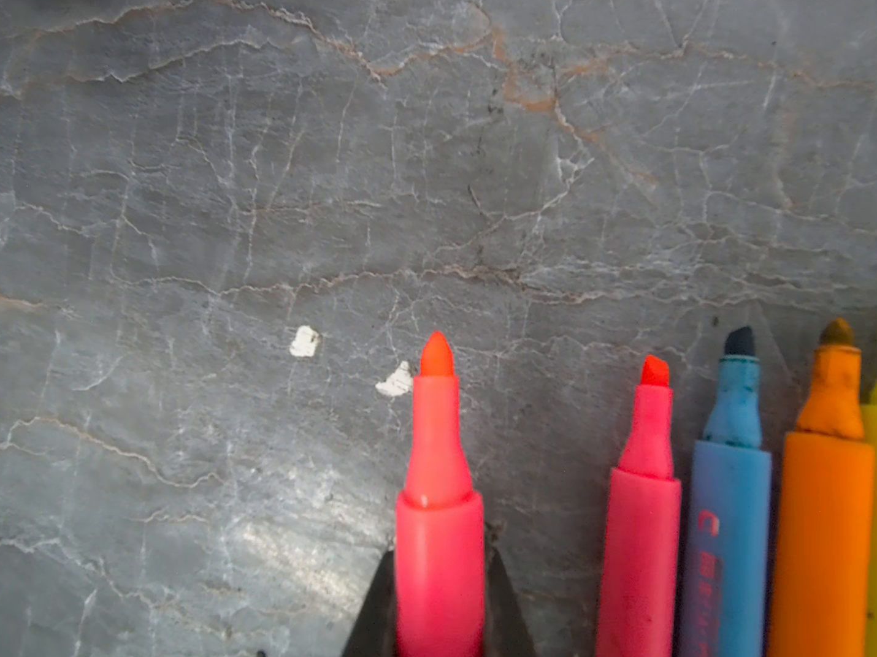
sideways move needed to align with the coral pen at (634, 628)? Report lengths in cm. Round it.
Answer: right 4 centimetres
